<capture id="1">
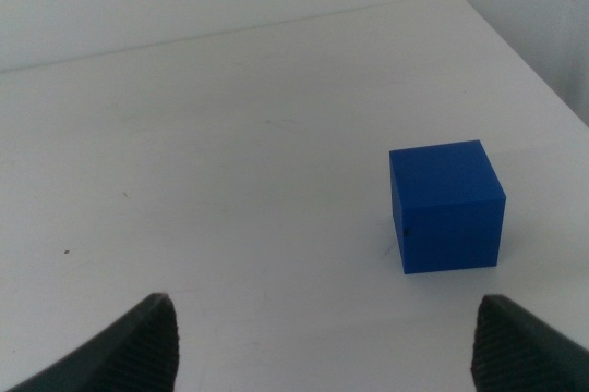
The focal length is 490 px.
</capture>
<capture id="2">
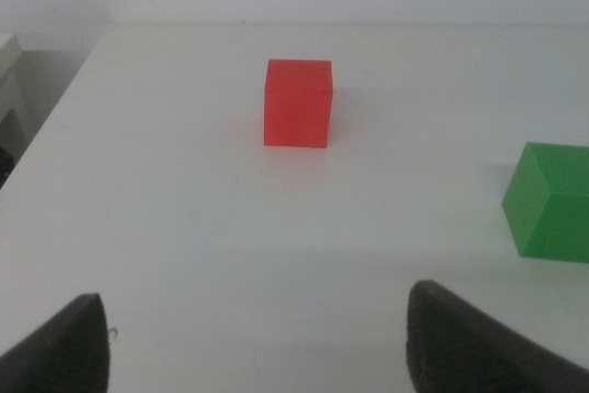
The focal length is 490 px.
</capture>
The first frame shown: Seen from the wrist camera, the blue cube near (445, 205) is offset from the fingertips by 6 cm to the right.
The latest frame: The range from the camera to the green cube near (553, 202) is 28 cm.
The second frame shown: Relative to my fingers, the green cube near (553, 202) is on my right.
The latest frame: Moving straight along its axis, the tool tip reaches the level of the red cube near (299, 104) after 27 cm.
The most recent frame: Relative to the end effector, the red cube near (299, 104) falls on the right.
